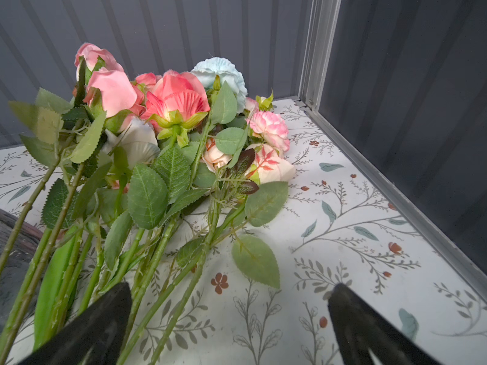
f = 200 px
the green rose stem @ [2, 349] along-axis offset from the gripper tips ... 9 mm
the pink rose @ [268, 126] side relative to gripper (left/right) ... Right
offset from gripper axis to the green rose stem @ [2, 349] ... Left 141 mm, then down 60 mm
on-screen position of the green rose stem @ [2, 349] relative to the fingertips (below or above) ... Below
